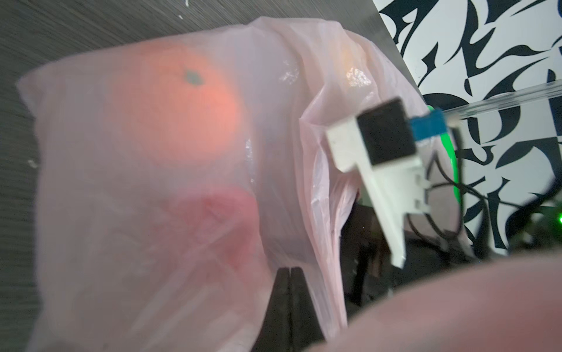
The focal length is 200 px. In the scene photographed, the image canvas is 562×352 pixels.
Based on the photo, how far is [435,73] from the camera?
2.203ft

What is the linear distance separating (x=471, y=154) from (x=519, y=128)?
14.3cm

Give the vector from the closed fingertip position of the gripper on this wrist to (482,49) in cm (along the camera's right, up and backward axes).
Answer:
(57.5, 37.8, -48.4)

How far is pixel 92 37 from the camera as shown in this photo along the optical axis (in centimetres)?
12.9

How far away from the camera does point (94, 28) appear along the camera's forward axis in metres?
0.130

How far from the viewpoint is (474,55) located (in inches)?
23.52

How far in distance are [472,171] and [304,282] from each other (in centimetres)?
92.2

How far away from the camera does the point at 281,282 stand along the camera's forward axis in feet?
0.267

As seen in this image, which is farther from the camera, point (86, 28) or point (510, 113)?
point (510, 113)

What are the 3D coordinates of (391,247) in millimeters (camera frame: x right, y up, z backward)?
(65, -46, -123)

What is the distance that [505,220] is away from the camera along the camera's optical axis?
2.037 feet

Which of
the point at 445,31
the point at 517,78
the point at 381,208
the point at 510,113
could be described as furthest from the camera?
the point at 510,113

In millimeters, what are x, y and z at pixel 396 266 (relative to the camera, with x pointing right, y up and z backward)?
(70, -59, -127)

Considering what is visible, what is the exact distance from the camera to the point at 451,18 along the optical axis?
0.521m

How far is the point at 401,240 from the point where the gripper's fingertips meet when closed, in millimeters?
77

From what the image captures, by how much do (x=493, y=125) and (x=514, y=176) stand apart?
0.188 metres

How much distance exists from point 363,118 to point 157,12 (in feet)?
0.582

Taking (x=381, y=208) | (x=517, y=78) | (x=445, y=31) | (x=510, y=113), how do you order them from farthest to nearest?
(x=510, y=113)
(x=517, y=78)
(x=445, y=31)
(x=381, y=208)

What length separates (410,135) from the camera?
0.347ft

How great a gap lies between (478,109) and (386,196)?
935mm

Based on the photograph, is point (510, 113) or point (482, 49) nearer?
point (482, 49)

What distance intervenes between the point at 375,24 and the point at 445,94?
47.7 cm

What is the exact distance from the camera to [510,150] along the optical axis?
0.663 metres

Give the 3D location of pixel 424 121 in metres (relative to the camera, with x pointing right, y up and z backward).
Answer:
(0.076, 0.024, -0.109)

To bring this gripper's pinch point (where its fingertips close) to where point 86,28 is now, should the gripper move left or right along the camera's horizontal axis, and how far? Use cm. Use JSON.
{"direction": "left", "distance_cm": 13.1}

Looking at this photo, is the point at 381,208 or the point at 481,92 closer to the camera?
the point at 381,208
